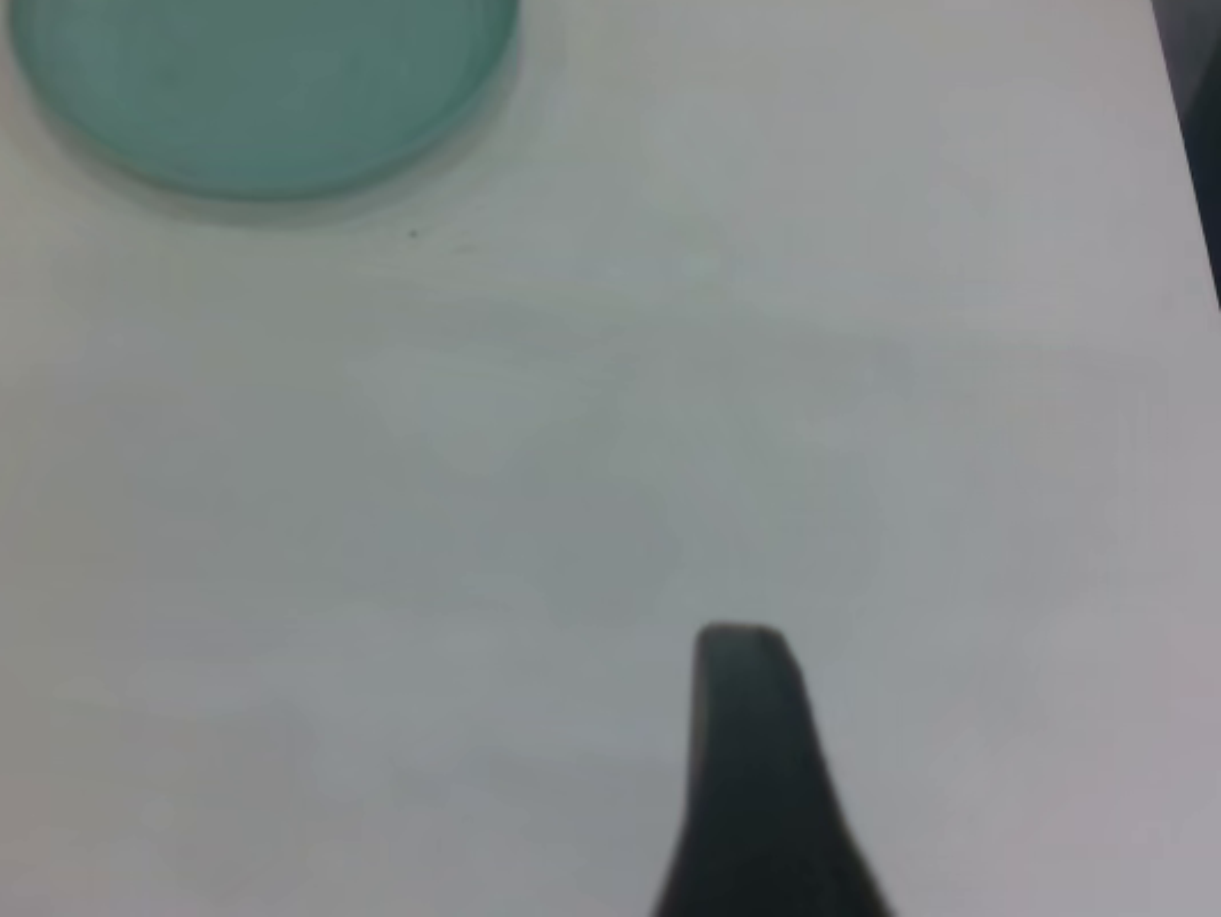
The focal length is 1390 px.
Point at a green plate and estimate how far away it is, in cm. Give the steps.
Position in the image: (264, 8)
Opposite edges: (10, 10), (517, 10)
Size in the image = 517 − 10 = 507 px
True size ≈ 20.3 cm
Distance from the camera = focal length × true size ÷ size in the image = 1390 × 20.3 ÷ 507 = 55.7 cm
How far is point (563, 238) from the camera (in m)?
0.520
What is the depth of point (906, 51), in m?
0.572
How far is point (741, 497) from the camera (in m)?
0.468
